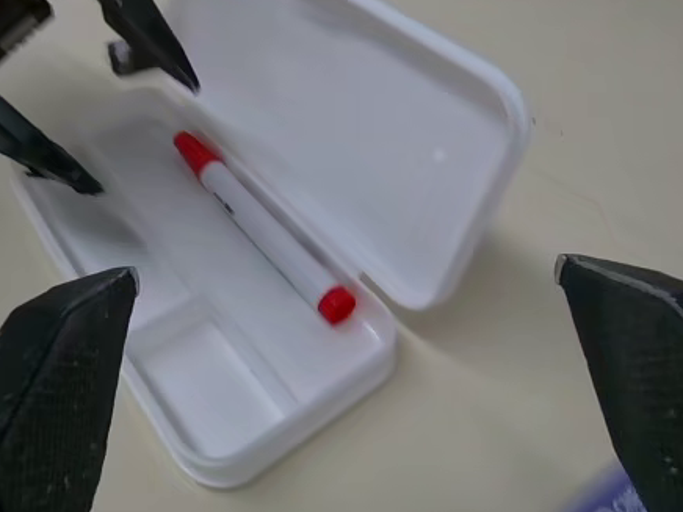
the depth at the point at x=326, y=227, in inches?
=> It's about 10.0 inches away.
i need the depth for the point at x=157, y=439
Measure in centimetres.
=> About 21.1 centimetres from the camera.
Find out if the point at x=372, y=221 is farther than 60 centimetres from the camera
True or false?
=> false
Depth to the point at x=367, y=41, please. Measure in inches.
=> Around 8.6 inches.
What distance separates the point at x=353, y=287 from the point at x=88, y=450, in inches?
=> They're about 6.7 inches apart.
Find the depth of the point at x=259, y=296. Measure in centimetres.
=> 24.7 centimetres from the camera.
